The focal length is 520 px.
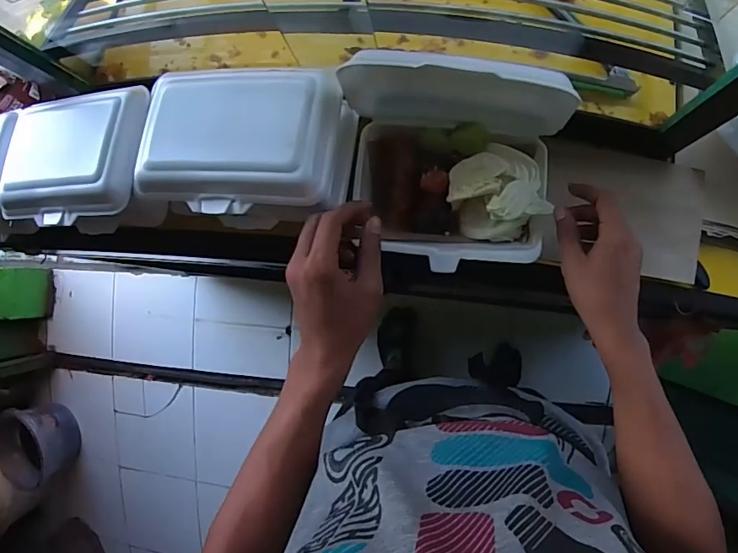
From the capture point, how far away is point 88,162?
420 millimetres

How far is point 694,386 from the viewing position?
0.964 meters

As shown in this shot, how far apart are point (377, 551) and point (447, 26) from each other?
0.365 meters

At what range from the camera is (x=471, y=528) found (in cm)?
24.5

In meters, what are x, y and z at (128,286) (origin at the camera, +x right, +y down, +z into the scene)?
(-0.716, 0.008, 1.424)

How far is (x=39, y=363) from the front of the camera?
1422mm

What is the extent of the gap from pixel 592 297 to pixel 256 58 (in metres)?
0.420

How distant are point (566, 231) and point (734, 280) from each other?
23.9cm

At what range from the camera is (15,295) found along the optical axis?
122.0 centimetres

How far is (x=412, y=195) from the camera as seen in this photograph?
1.603ft

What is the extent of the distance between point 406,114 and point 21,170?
0.391m

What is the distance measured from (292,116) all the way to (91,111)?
20.8 centimetres

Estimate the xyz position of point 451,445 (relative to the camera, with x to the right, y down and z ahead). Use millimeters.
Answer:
(56, 117, 345)

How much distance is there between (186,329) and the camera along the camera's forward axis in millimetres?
1405

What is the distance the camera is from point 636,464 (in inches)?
13.87

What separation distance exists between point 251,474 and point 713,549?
0.379m

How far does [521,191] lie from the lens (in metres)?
0.455

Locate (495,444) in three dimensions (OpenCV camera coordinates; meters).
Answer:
(0.088, 0.118, 0.344)
